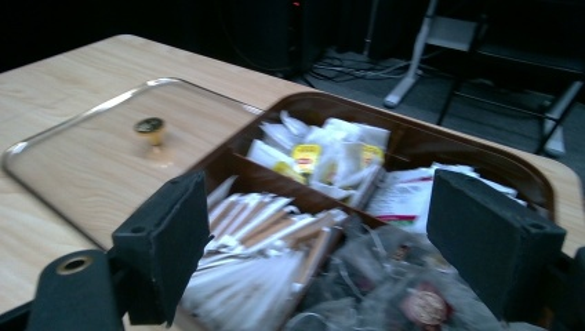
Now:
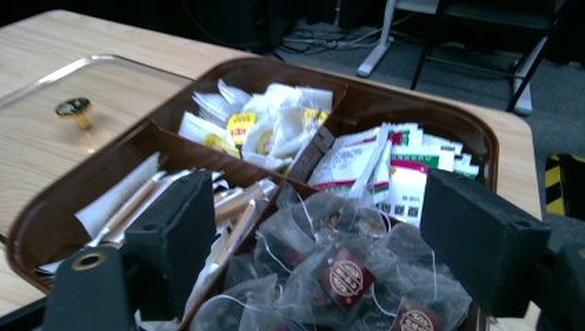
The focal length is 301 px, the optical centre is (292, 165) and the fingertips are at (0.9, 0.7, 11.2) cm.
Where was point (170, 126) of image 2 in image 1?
[240, 151]
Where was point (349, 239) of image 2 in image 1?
[422, 271]
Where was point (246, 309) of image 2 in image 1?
[328, 328]
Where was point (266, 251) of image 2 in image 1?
[341, 276]
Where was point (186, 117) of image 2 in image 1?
[257, 145]
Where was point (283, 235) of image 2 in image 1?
[357, 262]
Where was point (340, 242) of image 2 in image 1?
[414, 273]
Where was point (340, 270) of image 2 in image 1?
[421, 300]
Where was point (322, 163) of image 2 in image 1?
[378, 196]
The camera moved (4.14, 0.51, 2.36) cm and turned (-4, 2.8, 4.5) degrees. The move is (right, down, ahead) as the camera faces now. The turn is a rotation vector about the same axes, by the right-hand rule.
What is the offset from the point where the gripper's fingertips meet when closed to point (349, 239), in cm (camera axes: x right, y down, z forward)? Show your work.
In image 1: (422, 271)
Lens distortion: small
Corrected for the turn = (422, 271) rotated by (4, -2.8, -4.5) degrees = (409, 237)
Disparity in x = 409 - 349 = 60 px
Pixels from centre = 409 - 292 = 117 px
Depth = (focal length × move right - pixels from centre × move ahead) / disparity = (301 × 4.14 - 117 × 2.36) / 60 = (1246.14 - 276.12) / 60 = 970.02 / 60 = 16.2 cm
Right of the camera = (x - centre x) × depth / focal length = (349 - 292) × 16.2 / 301 = 3.1 cm
Down from the camera = (y - centre y) × depth / focal length = (239 - 165) × 16.2 / 301 = 4.0 cm
Offset = (right, down, depth) - fingertips = (3.1, 4.0, 16.2) - (0.9, 0.7, 11.2) = (2.2, 3.3, 5.0) cm
Would the fingertips close on that exact spot? no
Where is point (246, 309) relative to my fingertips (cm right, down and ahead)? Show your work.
In image 1: (328, 328)
Lens distortion: small
Corrected for the turn = (328, 328) rotated by (4, -2.8, -4.5) degrees = (324, 298)
Disparity in x = 324 - 246 = 78 px
Pixels from centre = 324 - 292 = 32 px
Depth = (focal length × move right - pixels from centre × move ahead) / disparity = (301 × 4.14 - 32 × 2.36) / 78 = (1246.14 - 75.52) / 78 = 1170.62 / 78 = 15.0 cm
Right of the camera = (x - centre x) × depth / focal length = (246 - 292) × 15.0 / 301 = -2.3 cm
Down from the camera = (y - centre y) × depth / focal length = (309 - 165) × 15.0 / 301 = 7.2 cm
Offset = (right, down, depth) - fingertips = (-2.3, 7.2, 15.0) - (0.9, 0.7, 11.2) = (-3.2, 6.5, 3.8) cm
Would the fingertips close on that exact spot? no
